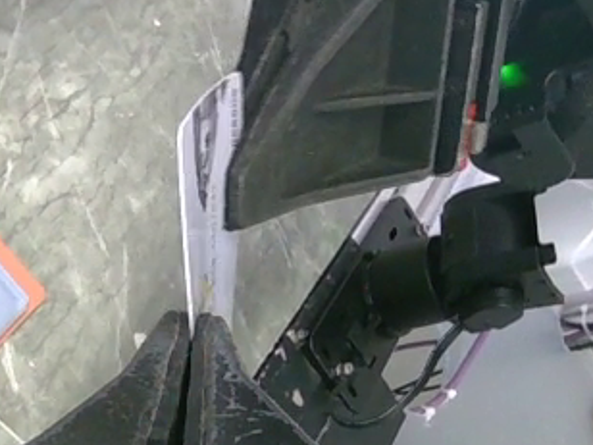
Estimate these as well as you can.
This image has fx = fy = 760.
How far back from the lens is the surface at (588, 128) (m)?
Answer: 0.330
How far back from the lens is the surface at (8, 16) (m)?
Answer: 0.411
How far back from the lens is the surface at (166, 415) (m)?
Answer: 0.091
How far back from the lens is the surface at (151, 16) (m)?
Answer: 0.499
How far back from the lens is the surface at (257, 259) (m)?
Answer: 0.508
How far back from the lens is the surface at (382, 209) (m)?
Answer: 0.629
